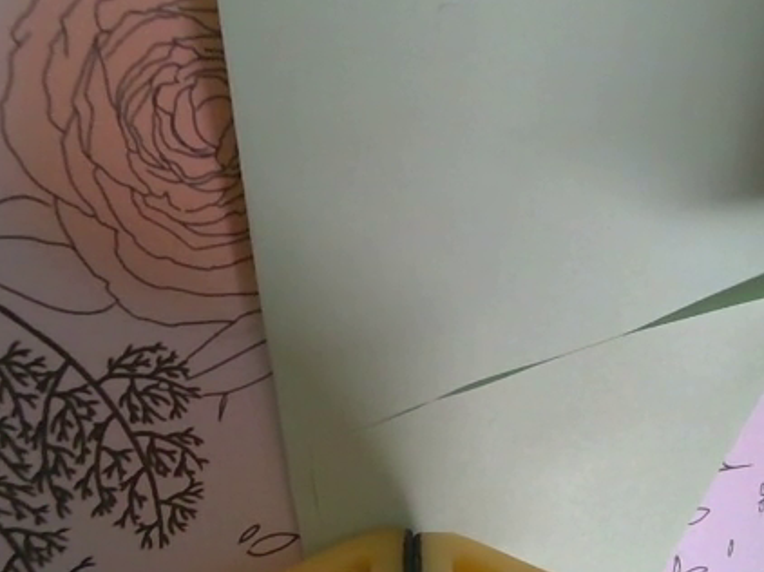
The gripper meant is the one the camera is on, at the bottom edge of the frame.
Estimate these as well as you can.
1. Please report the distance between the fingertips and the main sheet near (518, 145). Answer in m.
0.057 m
